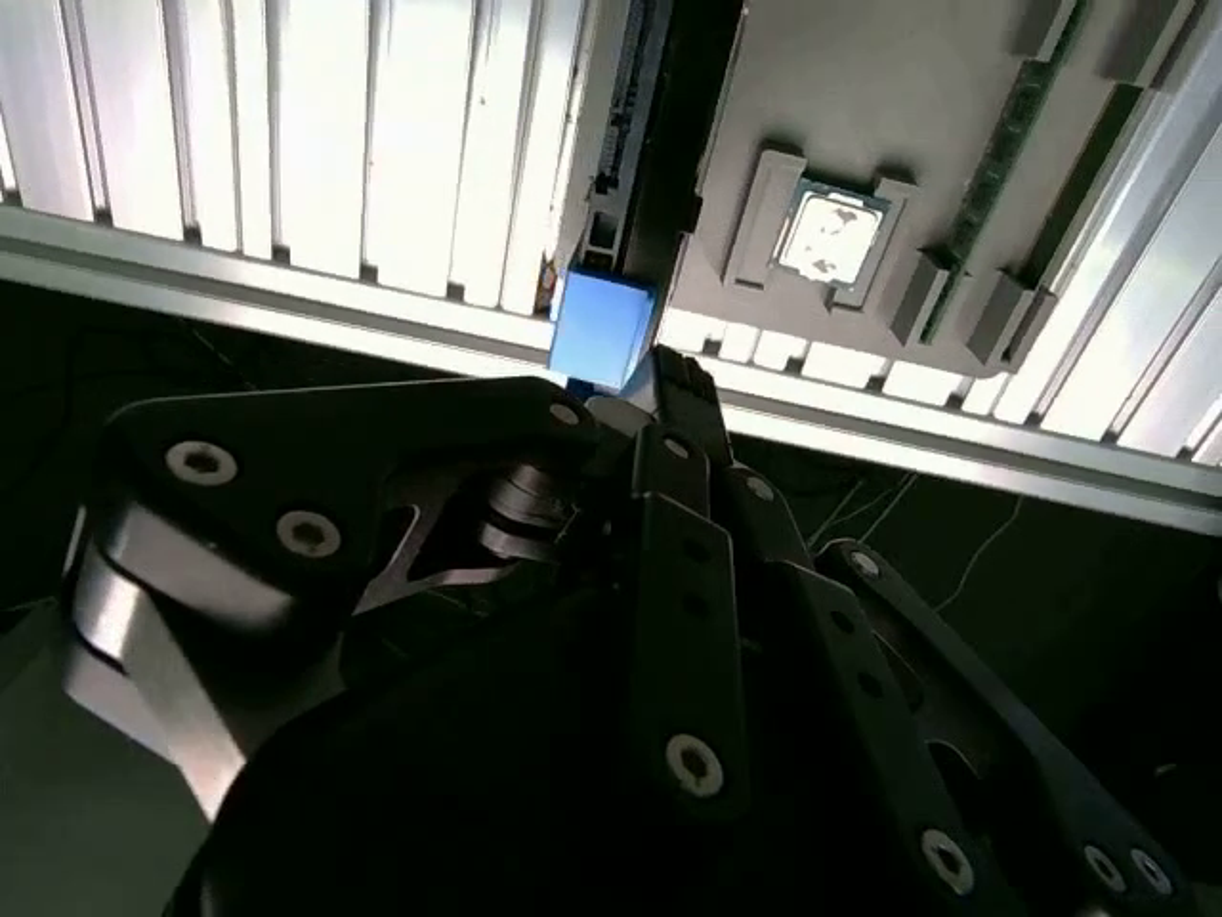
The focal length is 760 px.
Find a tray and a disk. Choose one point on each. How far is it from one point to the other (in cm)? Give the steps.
Tray: pixel (764, 98), depth ≈ 28.4 cm
Disk: pixel (602, 325), depth ≈ 17.6 cm
Difference in the image plane ≈ 12.1 cm
Depth difference = 28.4 − 17.6 = 10.8 cm
Total distance = √(difference in the image plane² + depth difference²) = √(12.1² + 10.8²) = 16.2 cm
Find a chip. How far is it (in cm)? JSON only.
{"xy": [835, 234], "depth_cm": 29.9}
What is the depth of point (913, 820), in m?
0.069
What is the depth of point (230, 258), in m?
0.337
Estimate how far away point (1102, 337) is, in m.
0.337
